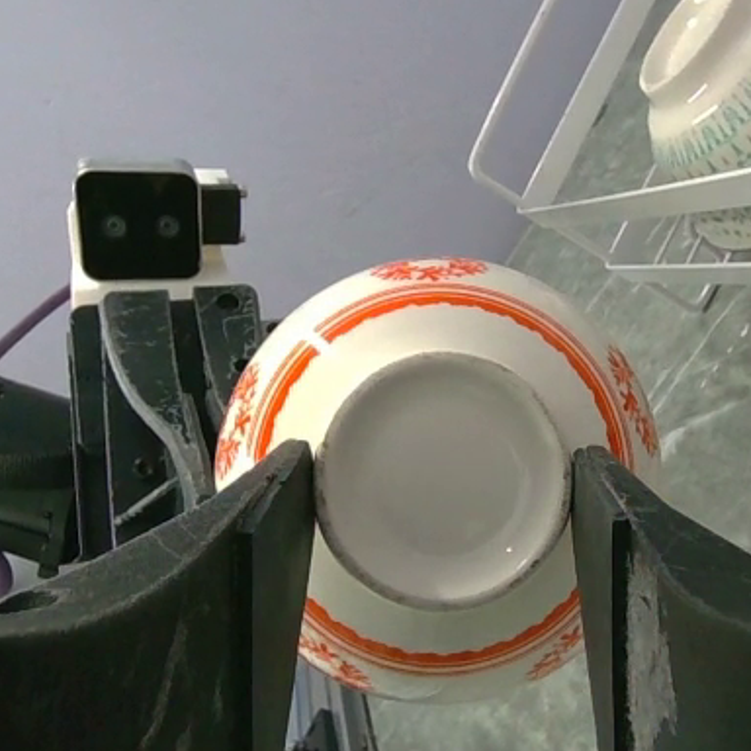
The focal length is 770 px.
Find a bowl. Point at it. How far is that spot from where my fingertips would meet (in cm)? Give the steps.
Where the fingertips would meet: pixel (464, 453), depth ≈ 14.9 cm
Bowl: pixel (441, 382), depth ≈ 14.2 cm
Forward = object depth - fingertip depth = 14.2 - 14.9 = -0.7 cm
Right of the fingertips ≈ -0.4 cm
Down from the fingertips ≈ -1.4 cm
Straight-line distance = √(forward² + right² + down²) = √((-0.7)² + (-0.4)² + (-1.4)²) = 1.6 cm
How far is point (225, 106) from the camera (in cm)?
68.4
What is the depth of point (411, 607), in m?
0.137
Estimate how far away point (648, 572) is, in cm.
9.1
